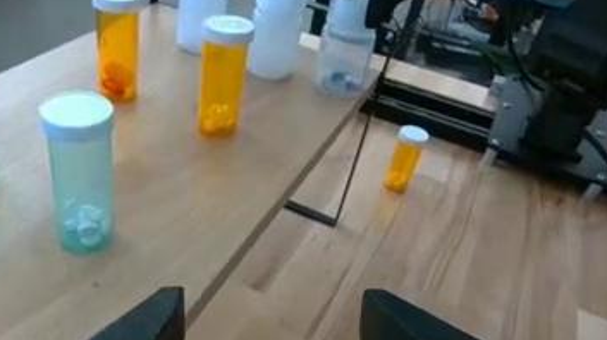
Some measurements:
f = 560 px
What is the direct line distance between the surface at (281,289) and the surface at (284,193)? (in metres) 0.165 metres.
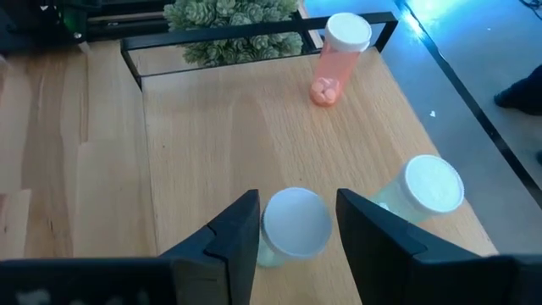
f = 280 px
What is the direct line distance between the surface at (114,180) and the surface at (390,123)? (in metres) 0.295 metres.
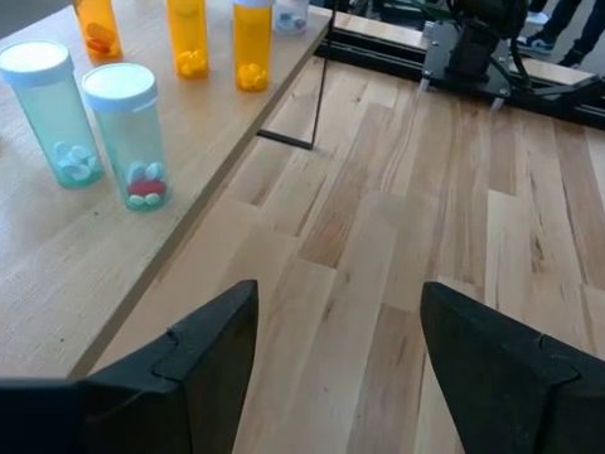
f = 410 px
What is the direct line distance between the surface at (456,305) and the surface at (257,19)? (in metres) 0.214 metres.
